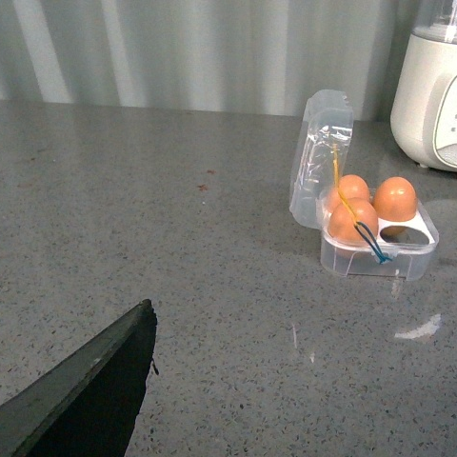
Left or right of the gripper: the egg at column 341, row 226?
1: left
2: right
2
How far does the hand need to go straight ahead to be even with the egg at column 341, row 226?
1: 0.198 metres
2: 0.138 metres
1
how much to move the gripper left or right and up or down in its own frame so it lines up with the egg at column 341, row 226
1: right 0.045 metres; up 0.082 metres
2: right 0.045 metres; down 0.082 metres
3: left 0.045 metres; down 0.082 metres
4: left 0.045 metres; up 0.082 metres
2
